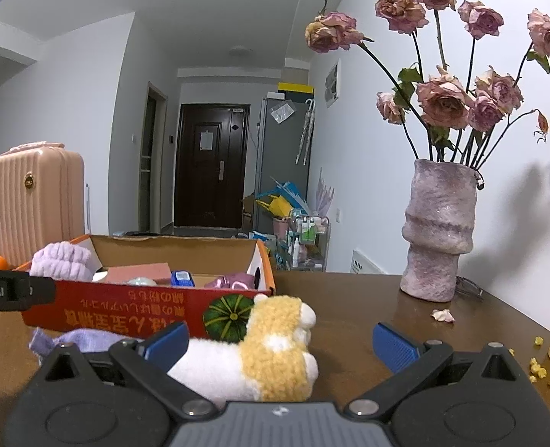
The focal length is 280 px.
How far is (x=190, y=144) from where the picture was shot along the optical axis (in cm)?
455.5

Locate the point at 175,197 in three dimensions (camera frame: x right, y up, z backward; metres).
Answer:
(-1.706, 0.475, -4.672)

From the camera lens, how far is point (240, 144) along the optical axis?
4628 millimetres

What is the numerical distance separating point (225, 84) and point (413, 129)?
419.7 cm

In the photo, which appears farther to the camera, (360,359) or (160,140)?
(160,140)

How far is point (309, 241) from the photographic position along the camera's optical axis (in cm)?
194.4

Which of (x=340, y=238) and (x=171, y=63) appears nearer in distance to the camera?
(x=340, y=238)

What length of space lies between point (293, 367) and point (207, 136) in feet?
15.720

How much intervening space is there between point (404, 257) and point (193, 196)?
4.223 metres

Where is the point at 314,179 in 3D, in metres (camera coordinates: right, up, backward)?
(0.371, 0.425, -2.692)

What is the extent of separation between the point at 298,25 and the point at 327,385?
3.198 m

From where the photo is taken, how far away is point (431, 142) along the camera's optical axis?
0.405 metres

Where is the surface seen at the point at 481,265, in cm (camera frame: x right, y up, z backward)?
(48.8, -8.4, -53.9)

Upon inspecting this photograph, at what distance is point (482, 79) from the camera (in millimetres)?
290

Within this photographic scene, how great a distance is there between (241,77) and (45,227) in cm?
463.3

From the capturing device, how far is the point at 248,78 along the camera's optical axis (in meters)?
4.342

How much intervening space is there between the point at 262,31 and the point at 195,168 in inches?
100.05

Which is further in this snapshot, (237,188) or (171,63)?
(237,188)

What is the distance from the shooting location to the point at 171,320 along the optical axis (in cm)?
26.3

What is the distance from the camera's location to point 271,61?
379.6cm

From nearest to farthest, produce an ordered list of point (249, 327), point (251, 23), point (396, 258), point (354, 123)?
point (249, 327) → point (396, 258) → point (354, 123) → point (251, 23)

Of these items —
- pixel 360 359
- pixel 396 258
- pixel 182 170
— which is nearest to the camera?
pixel 360 359

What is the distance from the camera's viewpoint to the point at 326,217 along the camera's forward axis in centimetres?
200.9
